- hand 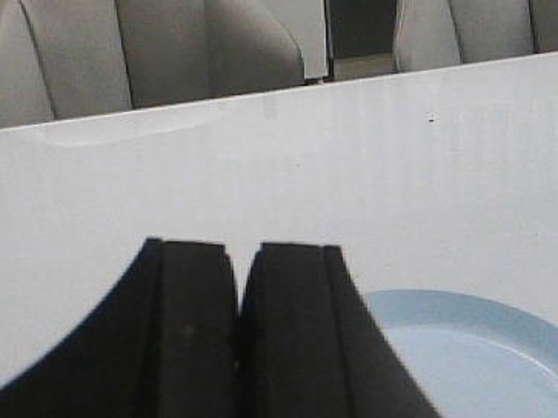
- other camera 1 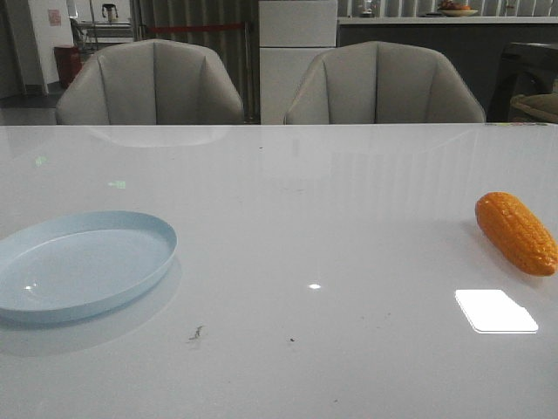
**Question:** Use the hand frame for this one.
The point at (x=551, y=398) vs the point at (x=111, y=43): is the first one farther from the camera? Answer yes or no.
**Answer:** no

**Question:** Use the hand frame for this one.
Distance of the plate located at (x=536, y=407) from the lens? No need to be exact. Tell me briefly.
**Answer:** 0.39 meters.

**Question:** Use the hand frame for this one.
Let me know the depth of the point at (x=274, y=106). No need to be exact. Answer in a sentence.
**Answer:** It's about 0.85 meters away.

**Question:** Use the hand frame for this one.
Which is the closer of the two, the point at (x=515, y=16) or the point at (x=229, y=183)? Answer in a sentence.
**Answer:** That would be the point at (x=229, y=183).

